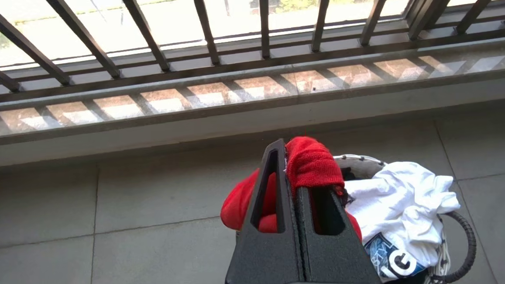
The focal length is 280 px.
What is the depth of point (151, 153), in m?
0.969
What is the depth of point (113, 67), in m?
0.682
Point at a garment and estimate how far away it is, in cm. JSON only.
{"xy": [401, 198], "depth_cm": 54.9}
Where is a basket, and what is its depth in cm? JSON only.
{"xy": [365, 165], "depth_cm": 60.4}
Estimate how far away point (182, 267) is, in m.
0.869
